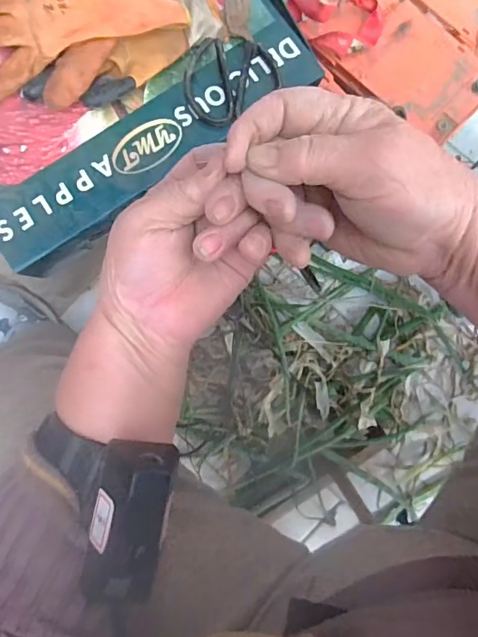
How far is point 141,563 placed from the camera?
0.223m

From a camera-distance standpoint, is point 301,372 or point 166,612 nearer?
point 166,612

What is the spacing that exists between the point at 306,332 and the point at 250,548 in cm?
36.3

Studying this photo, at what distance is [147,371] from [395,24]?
1.693 feet

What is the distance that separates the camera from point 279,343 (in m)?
0.701

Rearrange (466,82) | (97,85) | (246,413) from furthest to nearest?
(246,413), (466,82), (97,85)

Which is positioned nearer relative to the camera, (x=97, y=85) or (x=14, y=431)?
(x=14, y=431)

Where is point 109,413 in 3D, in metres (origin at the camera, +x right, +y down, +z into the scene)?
(-0.066, 0.048, 0.248)

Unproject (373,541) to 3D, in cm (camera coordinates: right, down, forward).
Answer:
(8.6, 14.3, 33.5)

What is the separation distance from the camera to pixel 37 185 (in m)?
0.453

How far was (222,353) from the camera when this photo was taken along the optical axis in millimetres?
728

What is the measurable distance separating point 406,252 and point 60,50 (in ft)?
1.254

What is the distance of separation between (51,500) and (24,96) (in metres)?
0.387

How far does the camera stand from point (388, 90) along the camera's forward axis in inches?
21.37

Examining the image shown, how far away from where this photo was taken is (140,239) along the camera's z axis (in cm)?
23.9

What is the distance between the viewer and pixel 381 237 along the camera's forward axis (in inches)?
9.15

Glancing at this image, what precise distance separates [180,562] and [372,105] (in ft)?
0.976

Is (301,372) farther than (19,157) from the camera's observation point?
Yes

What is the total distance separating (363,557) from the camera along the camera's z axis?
31.9 cm

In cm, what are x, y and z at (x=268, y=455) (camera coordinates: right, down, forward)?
(4.0, 19.3, 71.9)

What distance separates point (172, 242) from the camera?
0.245 metres

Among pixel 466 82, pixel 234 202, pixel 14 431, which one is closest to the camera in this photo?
pixel 234 202

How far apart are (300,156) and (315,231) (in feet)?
0.122
